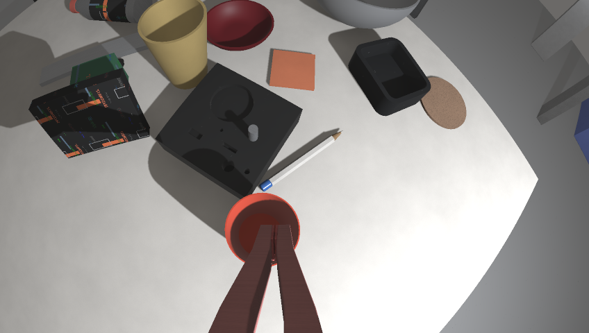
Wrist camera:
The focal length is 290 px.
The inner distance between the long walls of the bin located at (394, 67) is 7.1 centimeters.
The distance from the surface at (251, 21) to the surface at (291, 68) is 10.4 centimeters.
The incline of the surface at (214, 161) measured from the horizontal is 0 deg.
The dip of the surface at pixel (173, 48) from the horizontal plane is 84 deg.
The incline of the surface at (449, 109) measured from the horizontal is 0 deg.
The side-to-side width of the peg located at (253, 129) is 1.0 centimeters.
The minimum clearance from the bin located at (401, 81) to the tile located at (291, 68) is 4.9 centimeters.
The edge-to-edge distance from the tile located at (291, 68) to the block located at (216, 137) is 2.5 centimeters.
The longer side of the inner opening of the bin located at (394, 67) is 8.4 centimeters.
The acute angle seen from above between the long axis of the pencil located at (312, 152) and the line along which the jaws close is 37 deg.
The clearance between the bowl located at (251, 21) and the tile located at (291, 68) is 1.9 centimeters.
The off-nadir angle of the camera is 18 deg.
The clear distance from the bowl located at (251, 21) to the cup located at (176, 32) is 1.3 centimeters.
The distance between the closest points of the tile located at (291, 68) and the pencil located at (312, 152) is 6.6 centimeters.
